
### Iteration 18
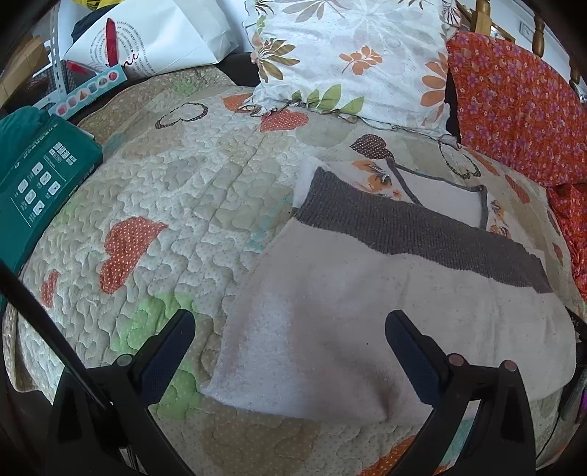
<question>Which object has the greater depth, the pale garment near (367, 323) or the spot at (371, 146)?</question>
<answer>The spot at (371, 146)</answer>
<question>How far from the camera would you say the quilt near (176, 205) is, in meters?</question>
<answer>0.221 metres</answer>
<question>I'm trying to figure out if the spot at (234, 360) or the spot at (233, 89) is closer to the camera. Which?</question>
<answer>The spot at (234, 360)</answer>

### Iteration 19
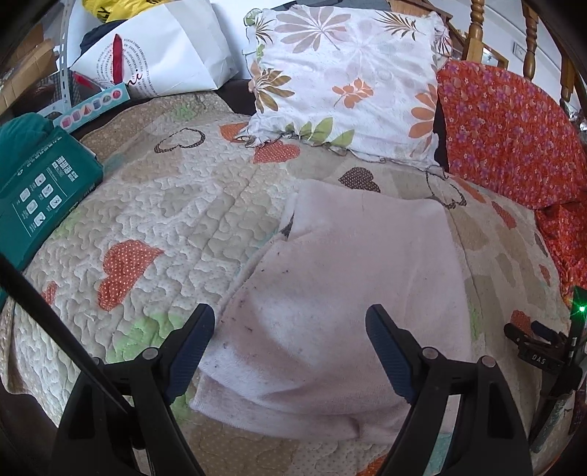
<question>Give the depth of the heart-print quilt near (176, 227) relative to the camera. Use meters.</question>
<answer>0.242 metres</answer>
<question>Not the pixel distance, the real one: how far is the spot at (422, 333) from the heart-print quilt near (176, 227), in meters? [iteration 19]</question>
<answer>0.273 metres</answer>

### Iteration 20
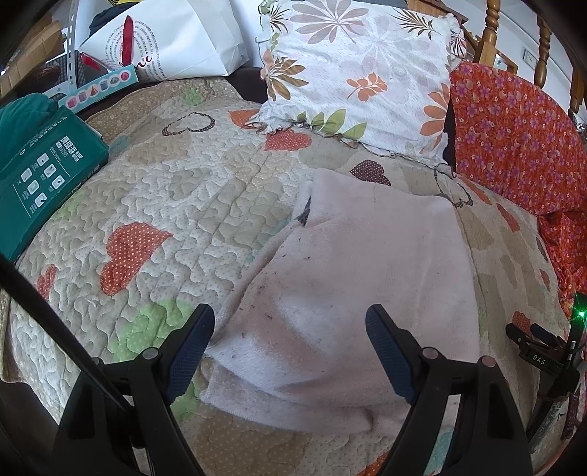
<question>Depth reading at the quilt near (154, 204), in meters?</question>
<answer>0.236 metres</answer>
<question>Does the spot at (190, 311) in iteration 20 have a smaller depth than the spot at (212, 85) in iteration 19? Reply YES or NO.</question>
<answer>YES</answer>

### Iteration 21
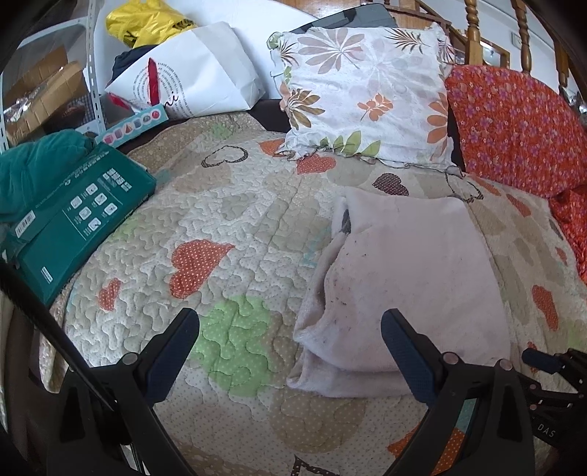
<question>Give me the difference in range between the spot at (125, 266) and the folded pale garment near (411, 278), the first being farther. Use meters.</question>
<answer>0.056 metres</answer>
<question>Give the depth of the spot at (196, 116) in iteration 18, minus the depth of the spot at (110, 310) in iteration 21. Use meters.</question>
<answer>0.148 metres</answer>
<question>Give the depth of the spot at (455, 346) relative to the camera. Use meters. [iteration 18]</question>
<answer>0.128 metres</answer>
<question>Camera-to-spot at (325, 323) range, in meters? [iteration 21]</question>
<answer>0.155 metres</answer>
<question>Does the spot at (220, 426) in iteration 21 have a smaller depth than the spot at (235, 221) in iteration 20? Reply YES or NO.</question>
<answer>YES</answer>
